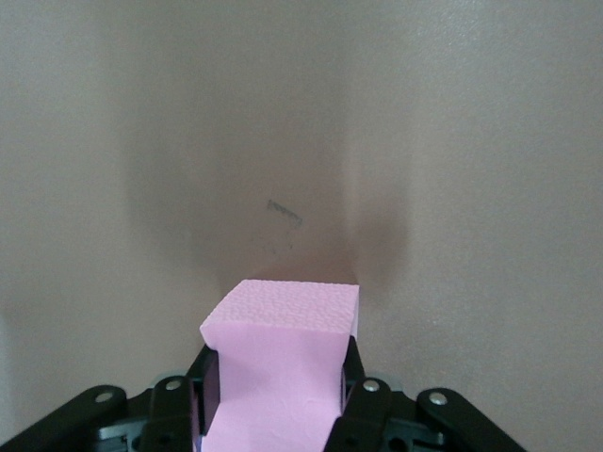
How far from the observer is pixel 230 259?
0.634 ft

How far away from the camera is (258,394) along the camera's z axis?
13.3 cm

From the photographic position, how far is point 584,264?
16.7cm

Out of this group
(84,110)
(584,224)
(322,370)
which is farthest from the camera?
(84,110)

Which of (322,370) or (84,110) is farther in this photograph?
(84,110)

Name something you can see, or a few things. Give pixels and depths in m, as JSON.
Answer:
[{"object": "pink block", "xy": [283, 349], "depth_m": 0.130}]

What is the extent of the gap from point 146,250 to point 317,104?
120mm

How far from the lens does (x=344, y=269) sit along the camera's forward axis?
18.5cm

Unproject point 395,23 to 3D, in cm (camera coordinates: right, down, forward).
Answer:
(4.1, -9.5, 16.6)

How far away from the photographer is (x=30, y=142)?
7.99 inches

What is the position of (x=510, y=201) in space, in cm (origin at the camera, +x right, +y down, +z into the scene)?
(9.5, -1.3, 16.8)

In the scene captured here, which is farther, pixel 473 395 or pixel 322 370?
pixel 473 395

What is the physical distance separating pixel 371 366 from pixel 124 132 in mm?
180

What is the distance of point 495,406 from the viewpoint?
181 millimetres

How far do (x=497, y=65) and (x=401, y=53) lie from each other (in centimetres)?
4.2

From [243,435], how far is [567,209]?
169 millimetres

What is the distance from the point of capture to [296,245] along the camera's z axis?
18.7 cm

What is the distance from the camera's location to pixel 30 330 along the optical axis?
0.219m
